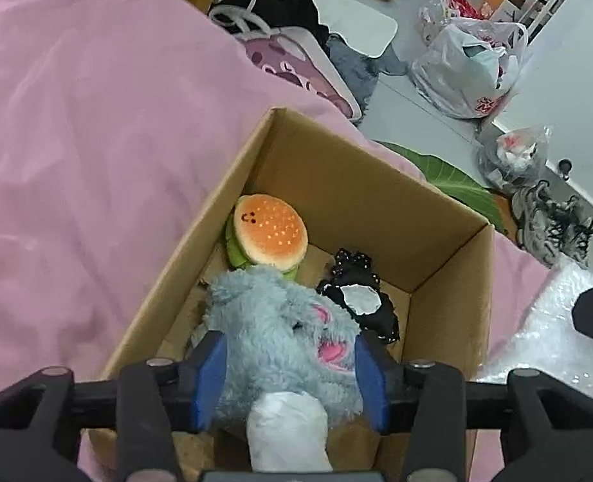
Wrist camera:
Which of point column 13, row 330 and point column 402, row 246 is the camera farther from?
Answer:
point column 402, row 246
Estimate how far from the lens point column 556, row 181 is.
Answer:
118.8 cm
Guess how far point column 220, row 192 is from the lens.
Answer:
22.4 cm
